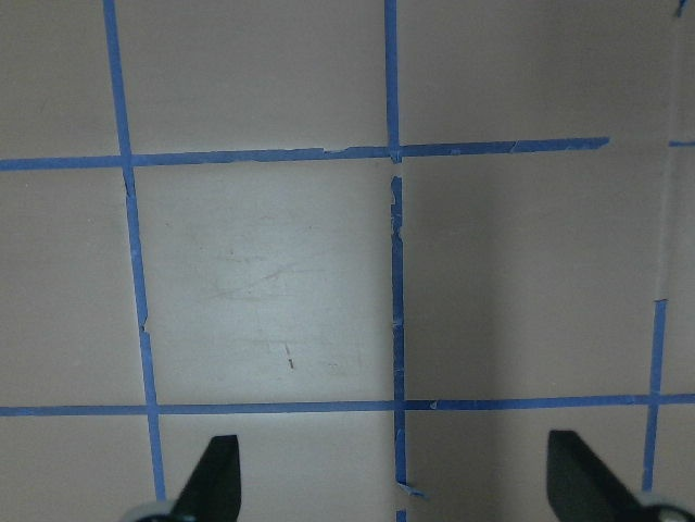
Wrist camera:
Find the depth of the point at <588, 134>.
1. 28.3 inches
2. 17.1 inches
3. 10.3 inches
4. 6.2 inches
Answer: 2
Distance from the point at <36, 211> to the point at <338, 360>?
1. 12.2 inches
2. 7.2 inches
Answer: 1
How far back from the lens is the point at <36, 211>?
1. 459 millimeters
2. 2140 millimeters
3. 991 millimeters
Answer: 1
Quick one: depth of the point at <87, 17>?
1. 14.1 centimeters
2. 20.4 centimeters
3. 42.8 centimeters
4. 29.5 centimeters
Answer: 3
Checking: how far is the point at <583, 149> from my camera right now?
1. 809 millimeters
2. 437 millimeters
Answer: 2
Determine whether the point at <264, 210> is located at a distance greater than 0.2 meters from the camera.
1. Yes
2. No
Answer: 1
